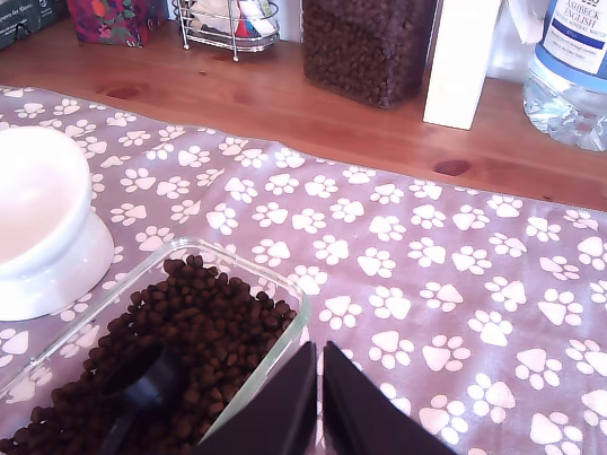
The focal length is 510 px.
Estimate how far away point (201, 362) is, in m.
0.313
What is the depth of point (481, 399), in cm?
34.1
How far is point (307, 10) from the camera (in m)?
0.593
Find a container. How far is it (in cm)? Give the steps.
Location: (367, 24)
Edge pixels: (304, 41), (429, 41)
Apparent size = 429 - 304 = 125 px
Actual size ≈ 14.8 cm
Depth = focal length * actual size / apparent size = 510 * 14.8 / 125 = 60.4 cm
